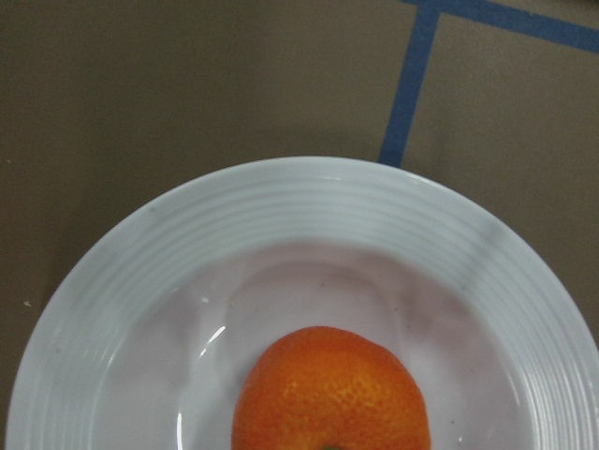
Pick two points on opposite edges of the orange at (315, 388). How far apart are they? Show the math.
Real size ≈ 6.2 cm
Edge pixels: (242, 388), (417, 388)
Size in the image = 417 - 242 = 175 px
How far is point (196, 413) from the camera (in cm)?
17.6
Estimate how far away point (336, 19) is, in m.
0.189
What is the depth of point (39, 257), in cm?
18.8
